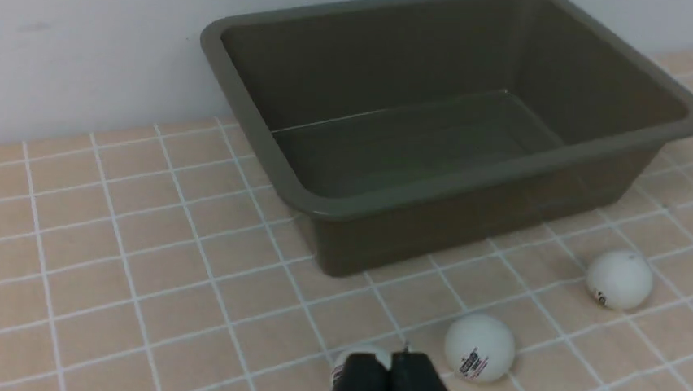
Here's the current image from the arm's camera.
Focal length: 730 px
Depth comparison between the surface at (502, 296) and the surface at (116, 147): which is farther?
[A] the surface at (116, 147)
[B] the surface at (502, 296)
A
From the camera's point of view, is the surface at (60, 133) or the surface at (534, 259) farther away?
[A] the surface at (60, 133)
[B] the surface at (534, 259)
A
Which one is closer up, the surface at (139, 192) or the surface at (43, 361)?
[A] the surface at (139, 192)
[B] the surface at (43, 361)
B
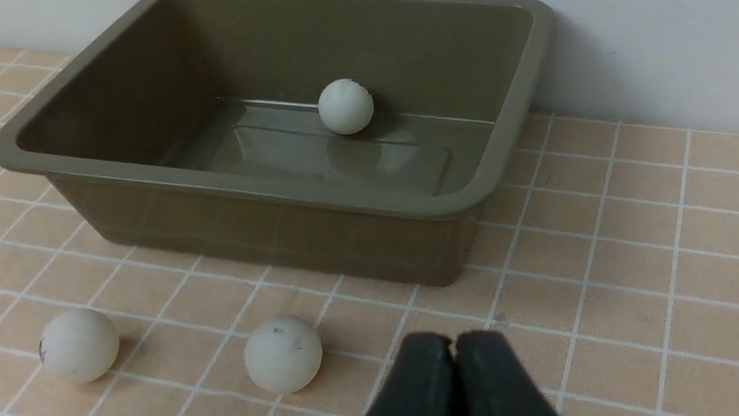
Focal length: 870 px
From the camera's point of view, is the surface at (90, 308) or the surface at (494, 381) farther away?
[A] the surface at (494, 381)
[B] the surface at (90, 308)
B
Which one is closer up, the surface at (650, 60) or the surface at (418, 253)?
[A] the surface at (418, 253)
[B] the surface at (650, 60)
A
